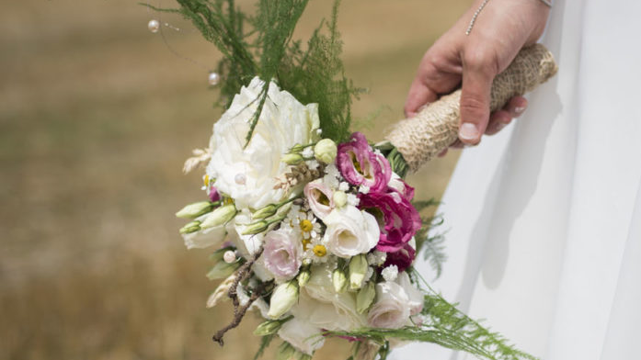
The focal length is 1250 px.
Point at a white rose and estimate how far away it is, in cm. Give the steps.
Position in the image: (263, 145)
Opposite edges: (230, 196), (286, 91)
Size in the image = sqrt((286 - 230)^2 + (196 - 91)^2) = 119 px
Physical size: about 8.0 cm
Distance from the camera = focal length * physical size / size in the image = 1250 * 8.0 / 119 = 84.0 cm
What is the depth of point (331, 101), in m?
0.869
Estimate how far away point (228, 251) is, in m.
0.862
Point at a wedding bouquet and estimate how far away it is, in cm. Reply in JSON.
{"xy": [316, 181], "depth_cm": 83.6}
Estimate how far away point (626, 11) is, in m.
0.957
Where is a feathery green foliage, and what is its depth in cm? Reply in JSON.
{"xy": [260, 27], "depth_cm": 89.1}
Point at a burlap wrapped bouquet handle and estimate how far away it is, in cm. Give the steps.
Position in the image: (446, 107)
Opposite edges: (397, 150), (552, 54)
Size in the image = sqrt((552 - 397)^2 + (150 - 54)^2) = 182 px
Physical size: about 14.1 cm
Distance from the camera = focal length * physical size / size in the image = 1250 * 14.1 / 182 = 96.8 cm
